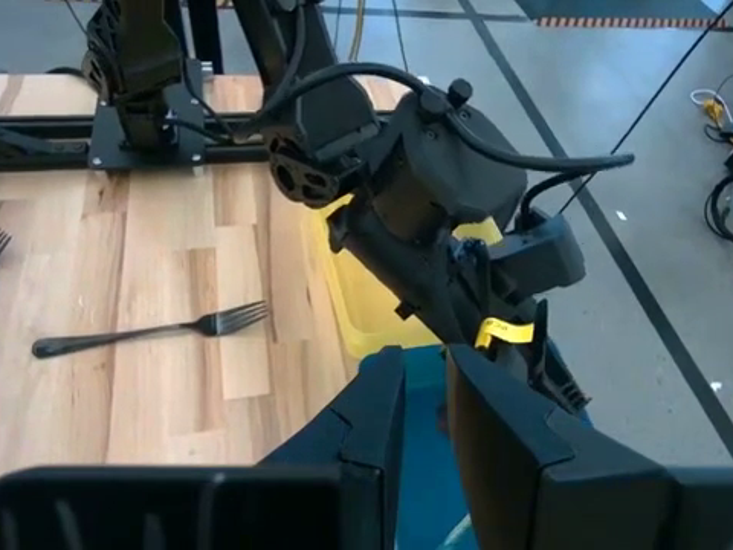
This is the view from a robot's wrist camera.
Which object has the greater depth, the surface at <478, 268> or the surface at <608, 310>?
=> the surface at <608, 310>
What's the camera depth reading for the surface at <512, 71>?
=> 2.39 m
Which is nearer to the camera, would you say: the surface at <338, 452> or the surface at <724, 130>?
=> the surface at <338, 452>
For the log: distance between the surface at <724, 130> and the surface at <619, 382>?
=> 1.59 m
